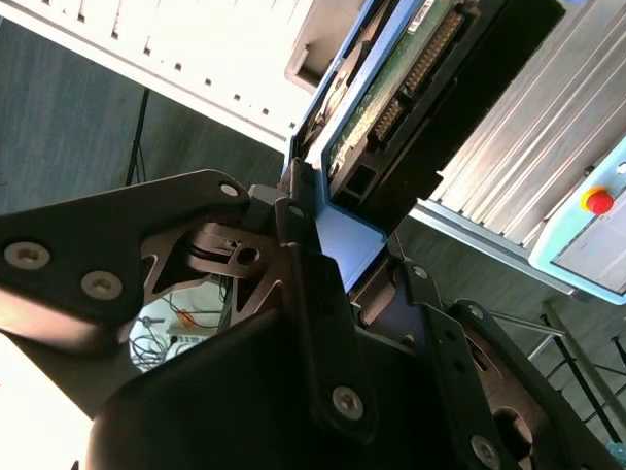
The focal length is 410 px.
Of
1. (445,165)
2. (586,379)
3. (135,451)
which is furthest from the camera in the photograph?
(586,379)

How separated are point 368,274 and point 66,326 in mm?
96

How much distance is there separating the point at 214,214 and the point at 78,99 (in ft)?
4.84

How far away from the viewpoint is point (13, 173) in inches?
57.02

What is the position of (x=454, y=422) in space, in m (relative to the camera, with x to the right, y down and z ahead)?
(0.026, 0.034, 0.074)

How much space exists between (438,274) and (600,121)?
3.871 feet

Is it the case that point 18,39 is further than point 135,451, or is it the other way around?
point 18,39

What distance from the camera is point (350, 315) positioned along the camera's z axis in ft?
0.28

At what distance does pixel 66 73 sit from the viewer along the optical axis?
1.26m

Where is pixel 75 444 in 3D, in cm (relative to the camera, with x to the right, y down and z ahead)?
(-3.7, 3.2, 6.2)

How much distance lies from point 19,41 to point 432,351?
1578 mm

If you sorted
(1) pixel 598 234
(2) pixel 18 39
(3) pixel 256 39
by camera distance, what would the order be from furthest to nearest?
1. (2) pixel 18 39
2. (1) pixel 598 234
3. (3) pixel 256 39

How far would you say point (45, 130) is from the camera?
1.36 meters

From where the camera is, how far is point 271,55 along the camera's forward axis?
493 millimetres

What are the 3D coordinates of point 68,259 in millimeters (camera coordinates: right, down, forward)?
(-42, 4, 69)

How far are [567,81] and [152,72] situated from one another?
518mm

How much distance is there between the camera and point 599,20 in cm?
47.2

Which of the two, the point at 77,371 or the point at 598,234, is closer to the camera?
the point at 77,371

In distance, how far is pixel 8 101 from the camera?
131.3 centimetres

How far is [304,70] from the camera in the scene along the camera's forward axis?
484 mm

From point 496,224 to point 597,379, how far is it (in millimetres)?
1231

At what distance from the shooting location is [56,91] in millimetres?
1291
